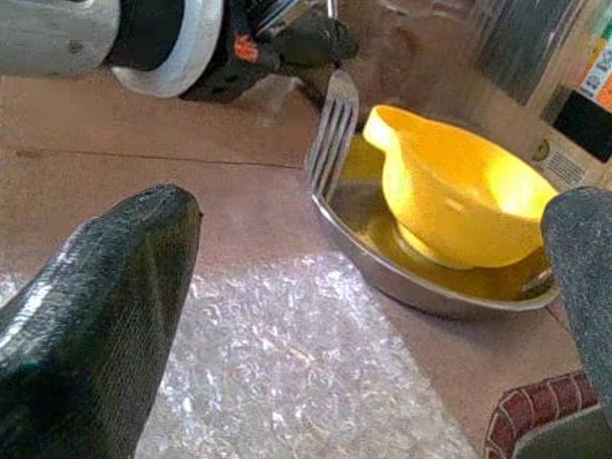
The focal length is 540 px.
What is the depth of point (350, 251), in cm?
29.0
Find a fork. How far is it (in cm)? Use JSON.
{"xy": [326, 158], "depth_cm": 31.3}
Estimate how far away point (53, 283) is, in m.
0.064
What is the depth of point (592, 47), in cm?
38.2
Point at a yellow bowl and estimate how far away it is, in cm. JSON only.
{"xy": [467, 203], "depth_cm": 27.4}
